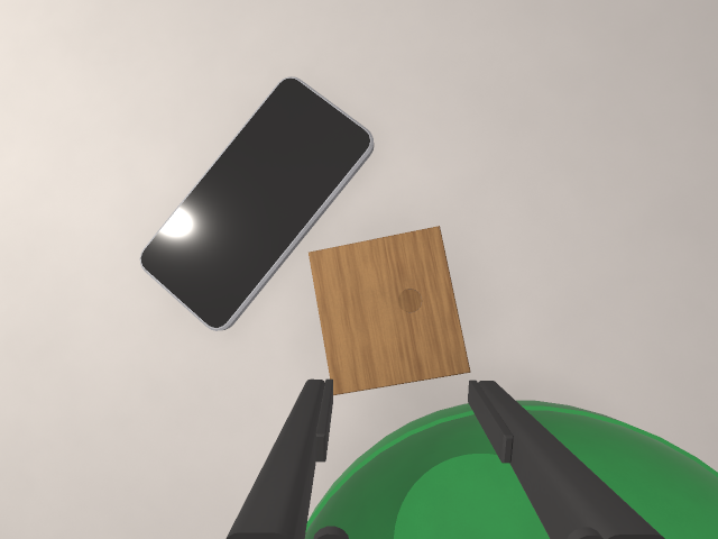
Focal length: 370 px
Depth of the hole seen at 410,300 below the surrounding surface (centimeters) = 0.3
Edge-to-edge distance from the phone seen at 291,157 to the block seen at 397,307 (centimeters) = 2.2
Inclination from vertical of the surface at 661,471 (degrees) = 24
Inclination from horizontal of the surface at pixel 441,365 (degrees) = 0
